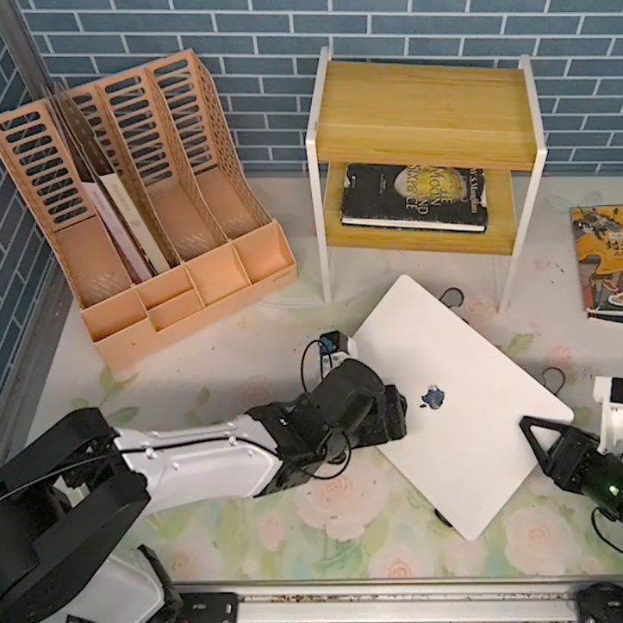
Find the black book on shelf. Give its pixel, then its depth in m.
(374, 196), 0.961 m
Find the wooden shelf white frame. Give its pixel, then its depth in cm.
(486, 117), 84.2 cm
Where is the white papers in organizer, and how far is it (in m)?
(140, 252), 0.930 m
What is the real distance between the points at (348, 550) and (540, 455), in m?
0.275
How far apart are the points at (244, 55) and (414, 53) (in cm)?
28.6
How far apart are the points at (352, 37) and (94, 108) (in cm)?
42.6
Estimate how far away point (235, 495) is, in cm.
59.0
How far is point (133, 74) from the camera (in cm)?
100.5
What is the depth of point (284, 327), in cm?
101.1
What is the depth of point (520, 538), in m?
0.820
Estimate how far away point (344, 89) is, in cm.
88.4
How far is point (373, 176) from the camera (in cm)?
98.5
